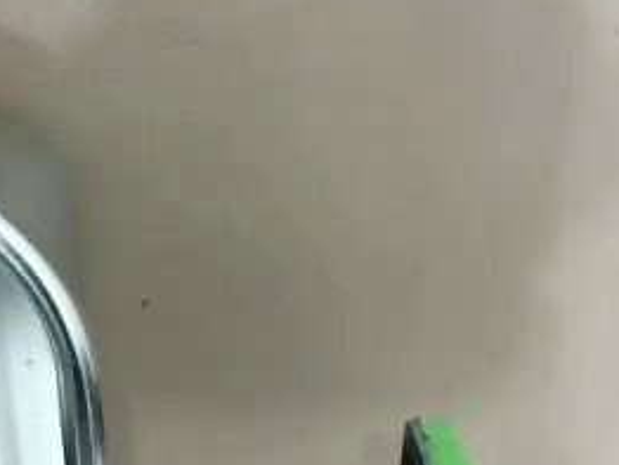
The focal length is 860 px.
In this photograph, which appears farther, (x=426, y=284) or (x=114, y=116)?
(x=426, y=284)

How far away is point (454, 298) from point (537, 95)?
0.040 m

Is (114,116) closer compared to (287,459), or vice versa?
(114,116)

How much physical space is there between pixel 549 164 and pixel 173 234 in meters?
0.068

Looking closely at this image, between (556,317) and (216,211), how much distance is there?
7.0 cm

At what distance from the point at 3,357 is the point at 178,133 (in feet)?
0.179

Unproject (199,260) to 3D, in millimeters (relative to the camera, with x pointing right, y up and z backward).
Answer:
(-19, -5, -149)

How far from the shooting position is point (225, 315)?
154 millimetres

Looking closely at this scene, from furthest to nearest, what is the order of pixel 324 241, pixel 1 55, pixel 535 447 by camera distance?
pixel 535 447 → pixel 324 241 → pixel 1 55

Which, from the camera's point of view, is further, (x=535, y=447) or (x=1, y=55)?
(x=535, y=447)

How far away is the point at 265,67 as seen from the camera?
0.137 metres

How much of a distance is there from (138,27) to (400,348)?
0.250ft

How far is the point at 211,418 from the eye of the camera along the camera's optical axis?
163 mm

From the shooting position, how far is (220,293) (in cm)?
15.2

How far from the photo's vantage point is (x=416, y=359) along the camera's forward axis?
0.535 feet

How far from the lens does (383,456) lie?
6.78 inches

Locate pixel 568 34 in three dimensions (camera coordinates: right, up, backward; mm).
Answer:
(45, 33, -141)

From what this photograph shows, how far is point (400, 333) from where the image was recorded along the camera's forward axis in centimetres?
16.0

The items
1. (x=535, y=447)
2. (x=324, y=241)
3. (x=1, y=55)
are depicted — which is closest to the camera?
(x=1, y=55)

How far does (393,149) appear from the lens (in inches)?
5.72

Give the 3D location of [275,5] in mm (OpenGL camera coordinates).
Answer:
(-5, 36, -133)

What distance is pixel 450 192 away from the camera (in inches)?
5.89

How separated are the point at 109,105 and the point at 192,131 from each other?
0.56 inches
